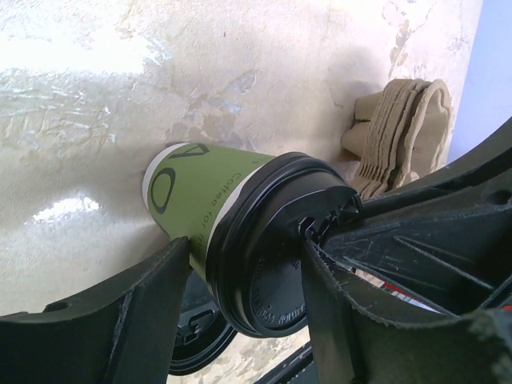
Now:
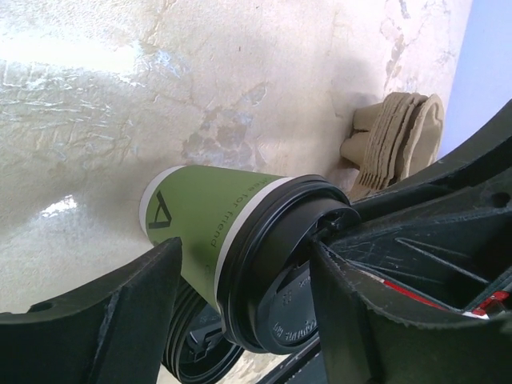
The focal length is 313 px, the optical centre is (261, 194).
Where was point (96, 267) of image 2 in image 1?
[76, 259]
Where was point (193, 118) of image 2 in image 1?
[175, 107]
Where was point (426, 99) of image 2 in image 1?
[429, 84]
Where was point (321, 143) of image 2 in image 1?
[319, 134]
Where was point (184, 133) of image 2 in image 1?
[166, 121]
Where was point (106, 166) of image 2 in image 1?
[83, 155]
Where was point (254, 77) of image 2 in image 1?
[242, 64]
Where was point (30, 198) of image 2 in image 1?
[1, 187]
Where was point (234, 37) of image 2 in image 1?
[217, 22]
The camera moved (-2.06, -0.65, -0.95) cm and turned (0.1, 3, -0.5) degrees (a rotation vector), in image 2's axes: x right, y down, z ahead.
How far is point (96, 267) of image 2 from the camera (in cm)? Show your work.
Same point in image 1: (76, 259)
Lens distortion: small
Corrected for the turn = (76, 259) rotated by (-0.1, -3, 0.5) degrees = (52, 260)
Disparity in x = 52 - 96 = -44 px
Pixels from centre = 52 - 261 = -209 px
Depth = (focal length × move right - pixels from centre × move ahead) / disparity = (313 × (-2.06) - (-209) × (-0.95)) / (-44) = (-644.78 - 198.55) / (-44) = -843.33 / (-44) = 19.2 cm
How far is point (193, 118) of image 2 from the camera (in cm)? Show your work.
Same point in image 1: (175, 107)
Lens distortion: small
Corrected for the turn = (175, 107) rotated by (-0.1, -3, 0.5) degrees = (158, 105)
Disparity in x = 158 - 193 = -35 px
Pixels from centre = 158 - 261 = -103 px
Depth = (focal length × move right - pixels from centre × move ahead) / disparity = (313 × (-2.06) - (-103) × (-0.95)) / (-35) = (-644.78 - 97.85) / (-35) = -742.63 / (-35) = 21.2 cm
